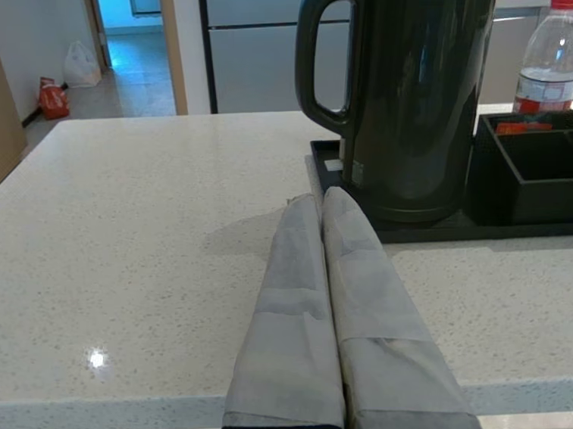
Is the distance from the camera to pixel <305, 66> smaller than the distance from the camera to pixel <333, 51>? yes
Is the distance from the camera to pixel <201, 51> smaller than the distance from the camera to pixel <525, 306>? no
Is the distance from the camera to pixel <53, 203> smaller than the distance from the camera to pixel <416, 240>? no
Depth of the kettle at <418, 88> from the viewer, in centimeters? Leave out the unit. 48.7
